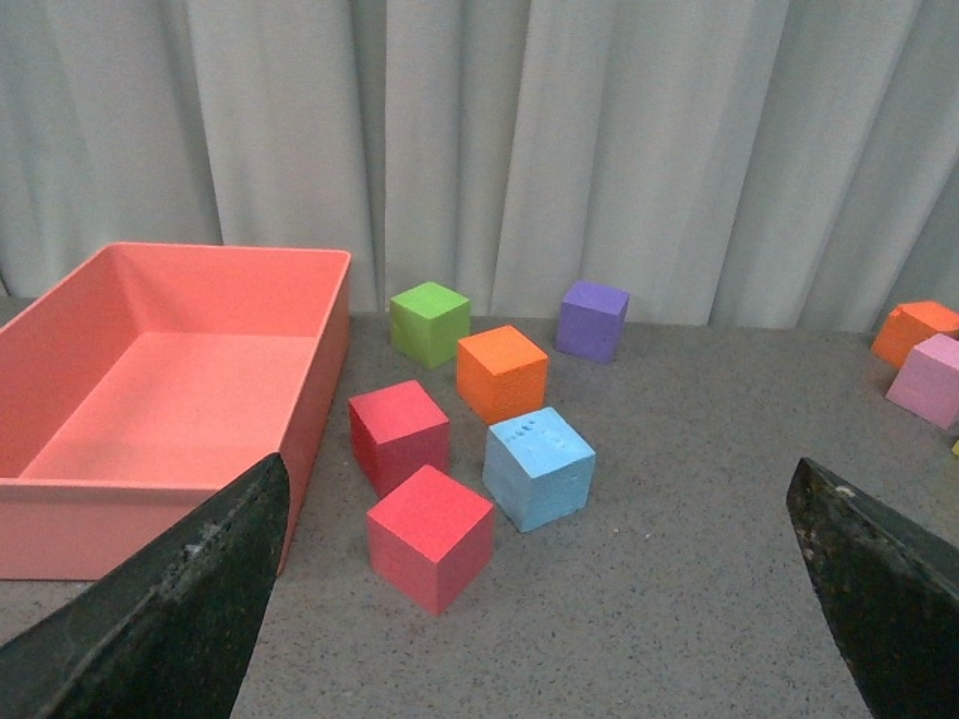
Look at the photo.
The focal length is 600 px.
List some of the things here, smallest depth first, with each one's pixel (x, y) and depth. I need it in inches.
1. pink cube: [432, 535], 14.5 in
2. light blue cube: [537, 468], 16.7 in
3. pink cube: [396, 430], 17.5 in
4. orange cube: [501, 372], 20.3 in
5. salmon pink bin: [150, 378], 23.0 in
6. pink cube: [926, 385], 23.1 in
7. green cube: [427, 321], 23.2 in
8. purple cube: [591, 315], 24.6 in
9. gray curtain: [779, 164], 25.2 in
10. orange cube: [910, 324], 25.6 in

